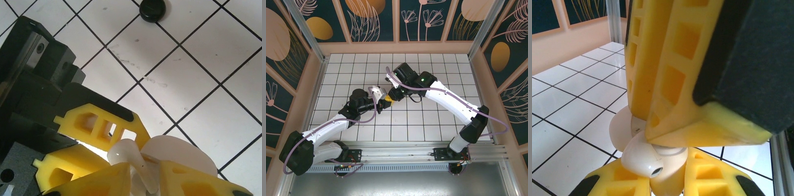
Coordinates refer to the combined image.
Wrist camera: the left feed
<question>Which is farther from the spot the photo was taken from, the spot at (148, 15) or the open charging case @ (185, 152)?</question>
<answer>The spot at (148, 15).</answer>
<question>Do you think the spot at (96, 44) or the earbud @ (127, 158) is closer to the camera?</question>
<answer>The earbud @ (127, 158).</answer>
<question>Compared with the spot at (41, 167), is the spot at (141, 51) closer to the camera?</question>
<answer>No.</answer>
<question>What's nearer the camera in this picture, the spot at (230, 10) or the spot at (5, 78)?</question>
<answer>The spot at (5, 78).</answer>
